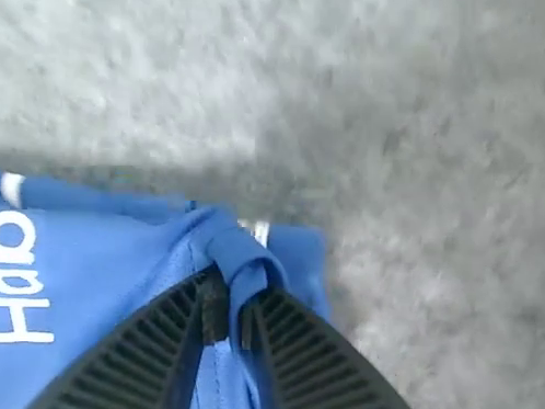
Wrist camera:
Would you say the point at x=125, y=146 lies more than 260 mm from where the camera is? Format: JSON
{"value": false}
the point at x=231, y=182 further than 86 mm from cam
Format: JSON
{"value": true}
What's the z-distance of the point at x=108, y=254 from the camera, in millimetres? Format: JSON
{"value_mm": 139}
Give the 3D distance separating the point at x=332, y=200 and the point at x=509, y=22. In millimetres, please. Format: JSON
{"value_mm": 70}
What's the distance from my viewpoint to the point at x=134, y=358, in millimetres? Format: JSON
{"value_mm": 95}
